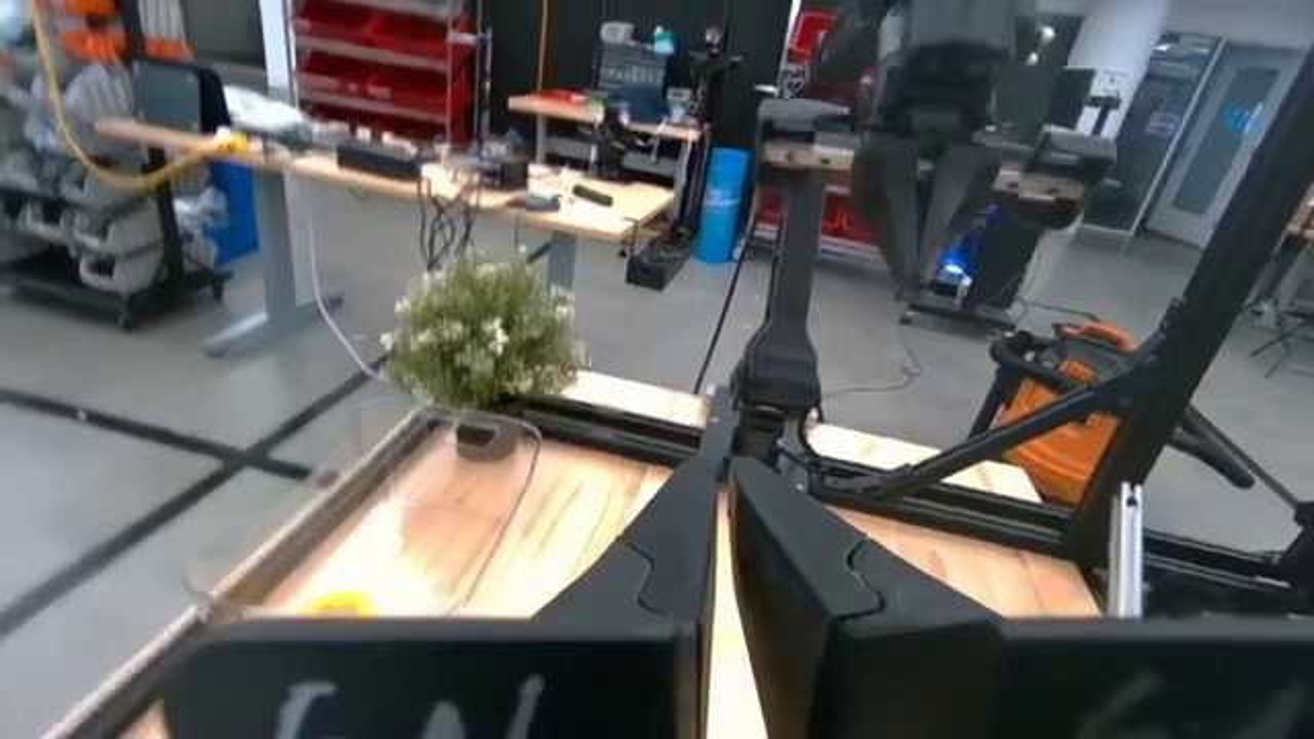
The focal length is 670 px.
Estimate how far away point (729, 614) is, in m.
0.58
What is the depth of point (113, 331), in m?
2.49
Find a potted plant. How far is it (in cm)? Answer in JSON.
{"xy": [485, 349], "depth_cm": 62.0}
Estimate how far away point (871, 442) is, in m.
0.86
